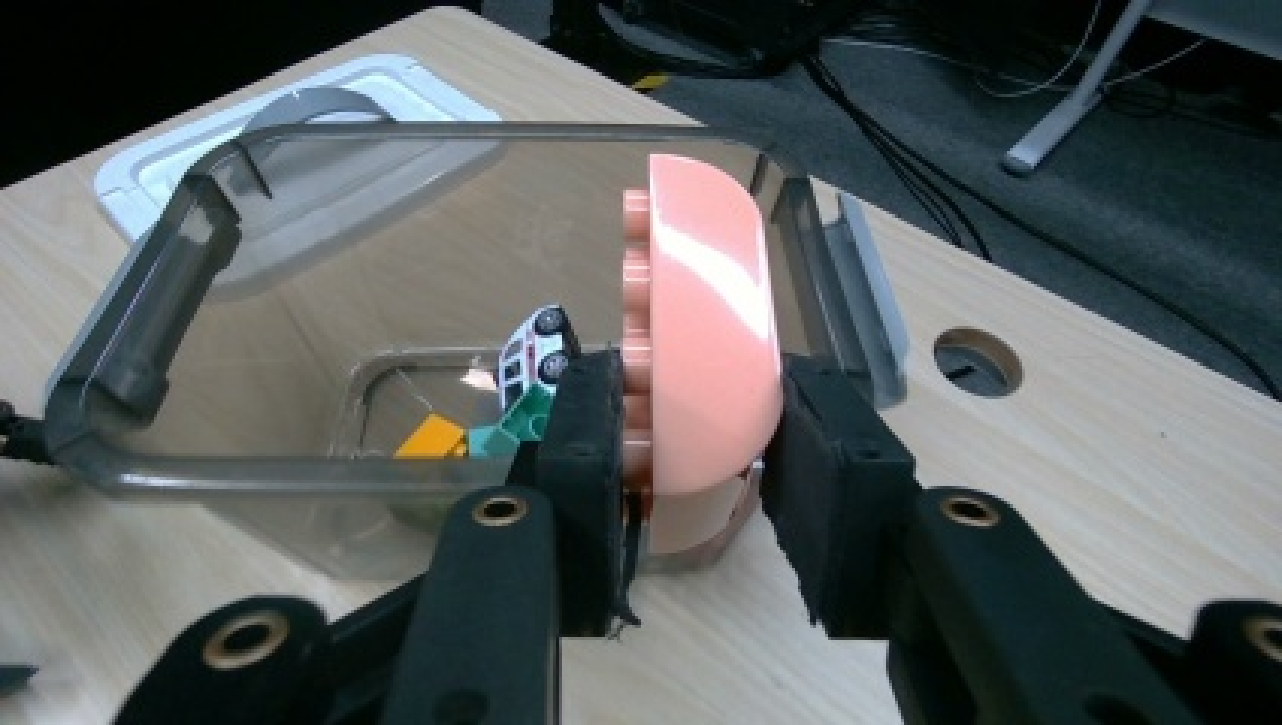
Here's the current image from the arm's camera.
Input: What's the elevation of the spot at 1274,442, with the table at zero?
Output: Approximately 0.0 cm.
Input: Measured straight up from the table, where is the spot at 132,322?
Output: Approximately 12.4 cm.
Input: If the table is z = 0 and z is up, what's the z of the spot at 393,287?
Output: Approximately 4.6 cm.
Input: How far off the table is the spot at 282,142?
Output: Approximately 12.8 cm.
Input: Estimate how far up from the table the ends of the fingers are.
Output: Approximately 19.6 cm.
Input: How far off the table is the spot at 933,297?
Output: Approximately 0.0 cm.
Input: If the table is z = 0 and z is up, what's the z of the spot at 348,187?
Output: Approximately 10.6 cm.
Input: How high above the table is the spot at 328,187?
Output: Approximately 10.7 cm.
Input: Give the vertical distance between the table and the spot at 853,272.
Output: Approximately 12.3 cm.
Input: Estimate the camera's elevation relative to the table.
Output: Approximately 28.9 cm.
